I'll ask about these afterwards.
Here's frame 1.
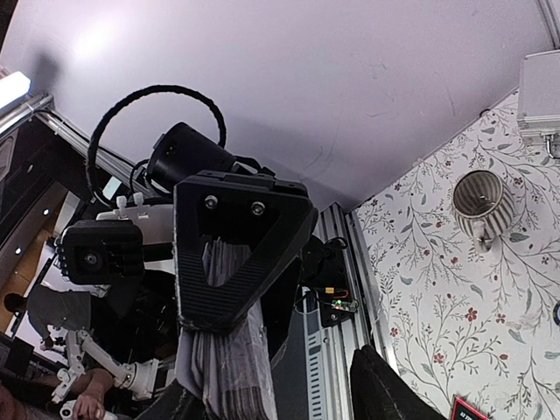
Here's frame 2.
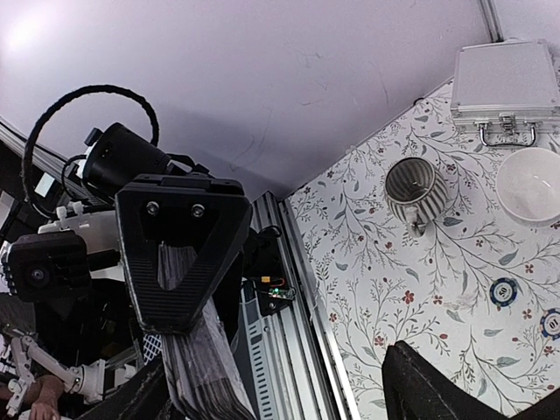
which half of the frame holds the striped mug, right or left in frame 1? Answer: Right.
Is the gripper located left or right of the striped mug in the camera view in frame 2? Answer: Left.
